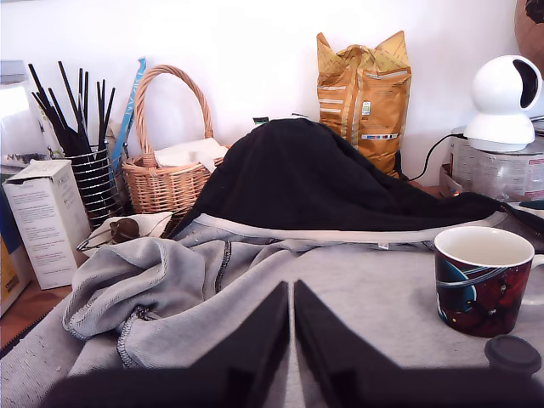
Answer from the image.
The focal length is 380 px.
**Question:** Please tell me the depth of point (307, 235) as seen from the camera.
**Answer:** Roughly 53.5 cm

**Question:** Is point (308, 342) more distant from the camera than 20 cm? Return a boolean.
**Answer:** False

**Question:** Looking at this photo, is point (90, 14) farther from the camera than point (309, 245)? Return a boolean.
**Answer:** True

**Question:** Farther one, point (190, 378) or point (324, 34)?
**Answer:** Point (324, 34)

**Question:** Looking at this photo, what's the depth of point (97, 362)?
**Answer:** Roughly 33.4 cm

